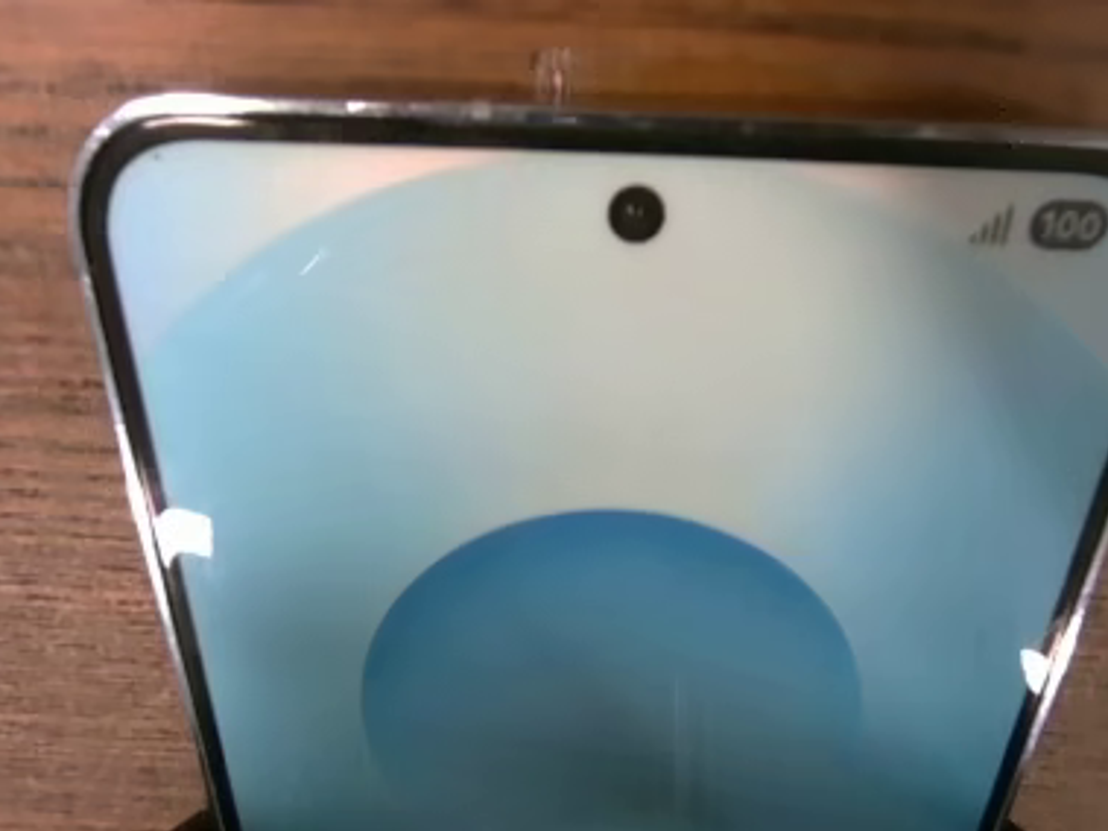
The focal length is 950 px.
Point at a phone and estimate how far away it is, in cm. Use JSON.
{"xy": [635, 408], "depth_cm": 6.3}
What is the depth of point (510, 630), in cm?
7.2
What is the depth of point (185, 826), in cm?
8.6
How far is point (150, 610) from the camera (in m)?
0.081
